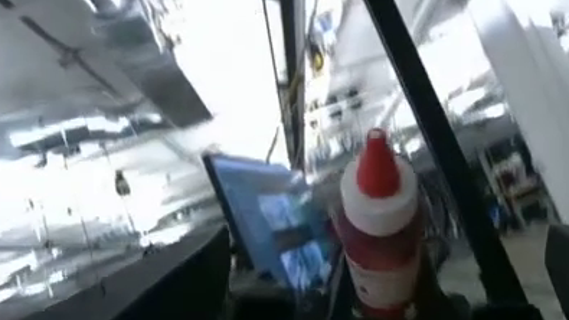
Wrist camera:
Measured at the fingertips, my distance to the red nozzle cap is 4.6 cm.
